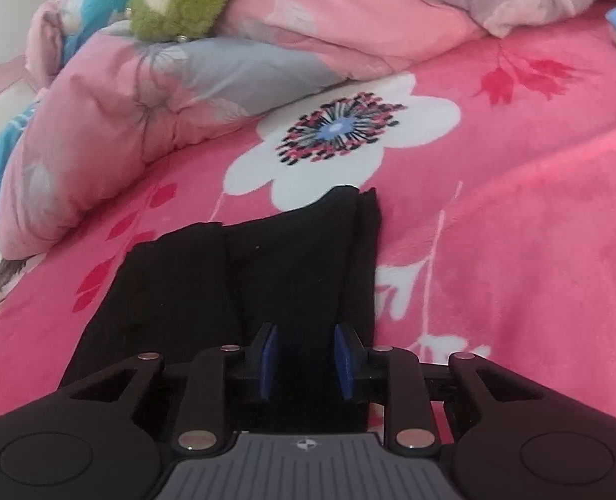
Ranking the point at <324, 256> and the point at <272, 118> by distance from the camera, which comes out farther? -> point at <272, 118>
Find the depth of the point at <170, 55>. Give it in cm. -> 37.2
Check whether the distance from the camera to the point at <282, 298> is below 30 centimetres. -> Yes
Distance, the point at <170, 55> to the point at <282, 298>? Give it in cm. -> 33.7
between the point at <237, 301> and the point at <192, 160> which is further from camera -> point at <192, 160>
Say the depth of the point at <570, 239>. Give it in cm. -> 16.0
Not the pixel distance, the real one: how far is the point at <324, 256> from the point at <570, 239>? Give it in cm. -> 13.6
